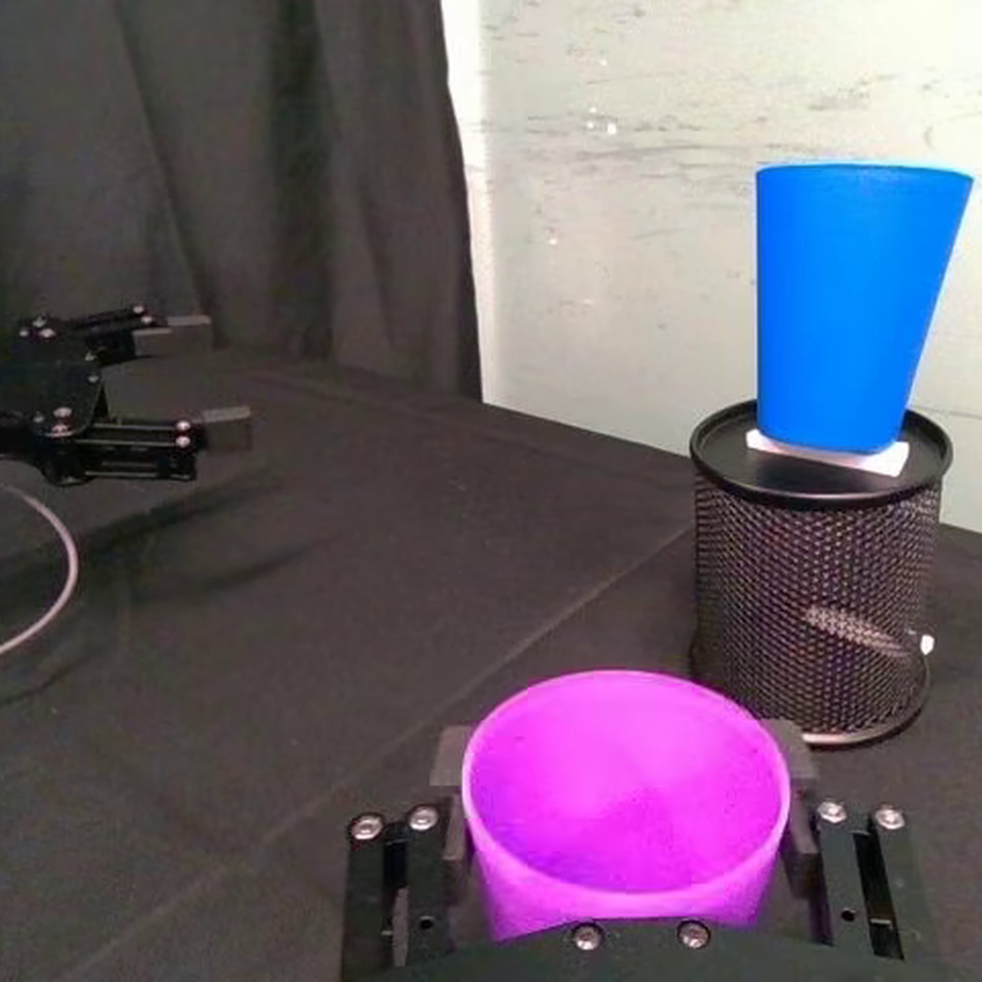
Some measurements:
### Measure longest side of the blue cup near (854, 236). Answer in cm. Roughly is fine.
8 centimetres

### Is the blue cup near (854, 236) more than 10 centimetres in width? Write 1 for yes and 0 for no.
0

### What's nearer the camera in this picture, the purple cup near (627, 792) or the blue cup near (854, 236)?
The purple cup

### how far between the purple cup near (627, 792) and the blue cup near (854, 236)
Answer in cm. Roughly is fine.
16 centimetres

